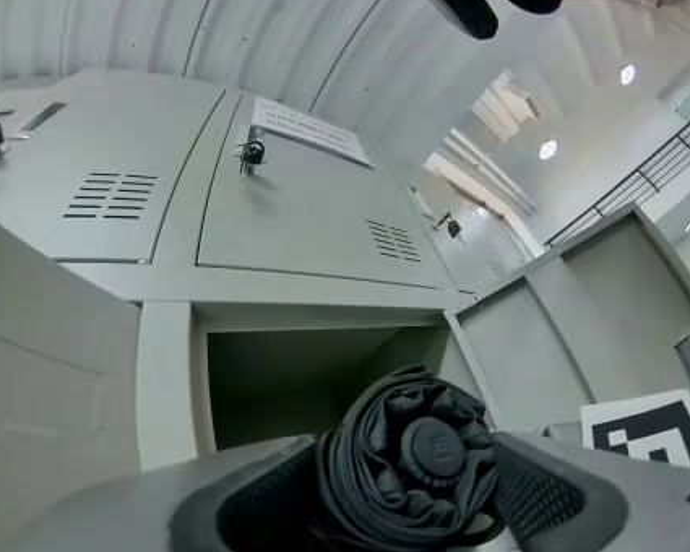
Q: Find out if the umbrella at x=416, y=465 is farther than 7.1 inches from the camera
A) No B) Yes
A: A
Q: Find out if the point at x=346, y=226 is farther than 20 inches from the camera
A) No B) Yes
A: A
Q: Find out if the point at x=455, y=232 is farther than 27 inches from the camera
A) No B) Yes
A: A
Q: Find out if the point at x=396, y=213 is farther than 7 inches from the camera
A) No B) Yes
A: B
Q: Find out if the point at x=539, y=447 is farther than 0.82 inches from the camera
A) Yes B) No
A: A
Q: Find out if the point at x=388, y=169 is farther than 40 inches from the camera
A) No B) Yes
A: A
Q: Depth estimate for the point at x=512, y=133, please.
A) 100.1 inches B) 157.3 inches
A: B
